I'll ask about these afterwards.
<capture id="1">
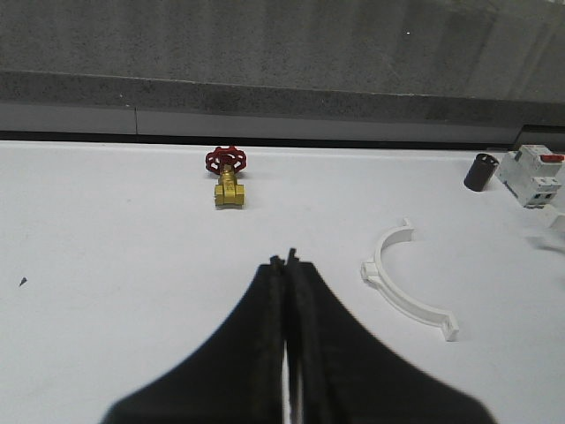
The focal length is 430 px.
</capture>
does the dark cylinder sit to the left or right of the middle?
Right
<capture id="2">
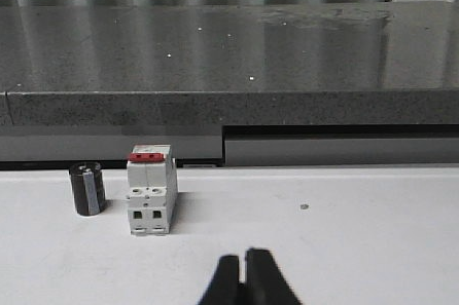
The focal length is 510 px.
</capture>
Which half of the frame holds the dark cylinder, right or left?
Left
